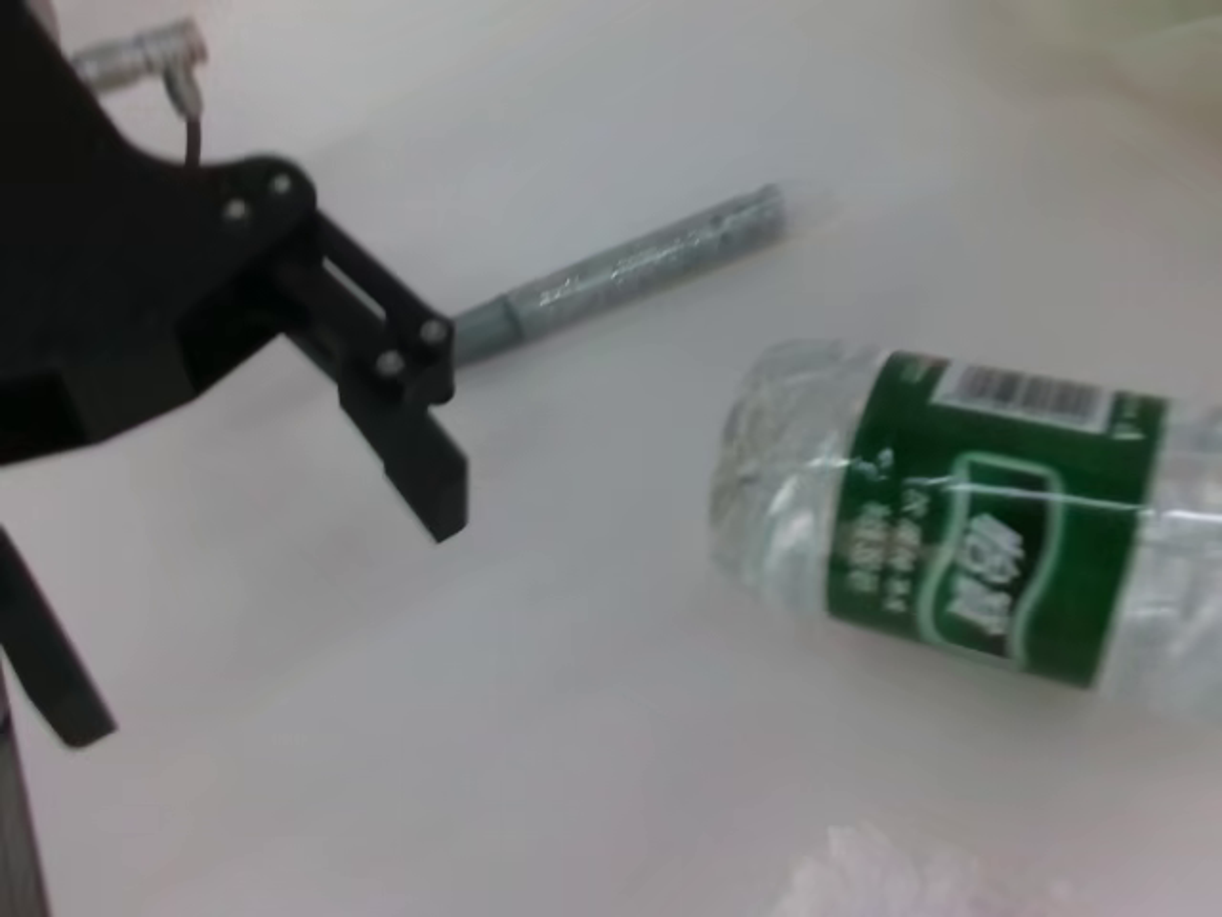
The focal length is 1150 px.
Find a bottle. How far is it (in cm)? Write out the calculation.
Location: (1016, 520)
Edges: (958, 651), (1009, 372)
Span in the image = √((1009 - 958)² + (651 - 372)²) = 284 px
Actual span ≈ 5.6 cm
Depth = focal length · actual span / span in the image = 1150 · 5.6 / 284 = 22.7 cm
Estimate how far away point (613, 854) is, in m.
0.257
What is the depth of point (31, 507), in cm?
34.9
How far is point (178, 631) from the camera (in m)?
0.315
